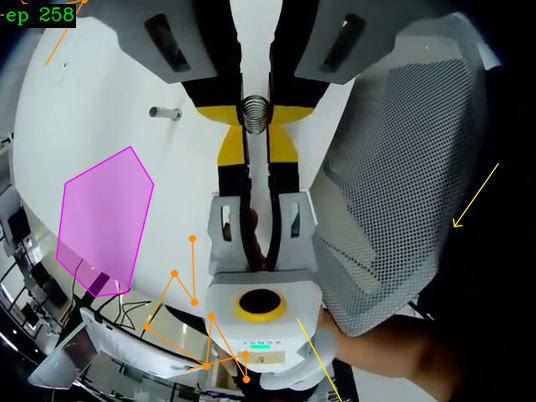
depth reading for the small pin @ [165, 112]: 15.8 cm
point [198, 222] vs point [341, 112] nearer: point [341, 112]
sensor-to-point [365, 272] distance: 16.8 cm
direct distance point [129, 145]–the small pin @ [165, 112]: 10.2 cm
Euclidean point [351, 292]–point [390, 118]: 21.0 cm
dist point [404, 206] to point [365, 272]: 8.0 cm
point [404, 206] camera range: 14.8 cm
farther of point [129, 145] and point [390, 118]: point [129, 145]
